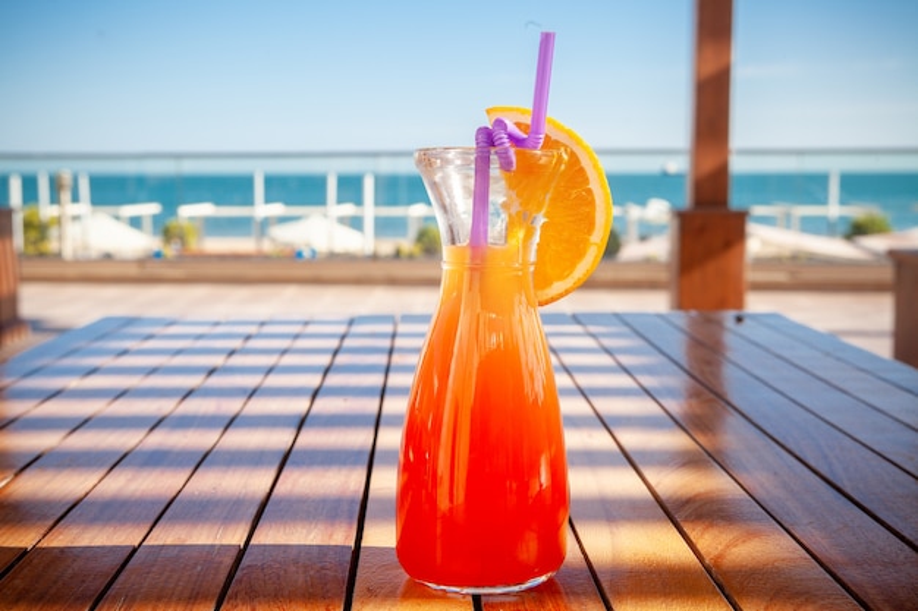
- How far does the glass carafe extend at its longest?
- about 16.7 centimetres
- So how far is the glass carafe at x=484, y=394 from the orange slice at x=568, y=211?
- about 9.9 centimetres
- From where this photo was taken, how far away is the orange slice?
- about 61.3 centimetres
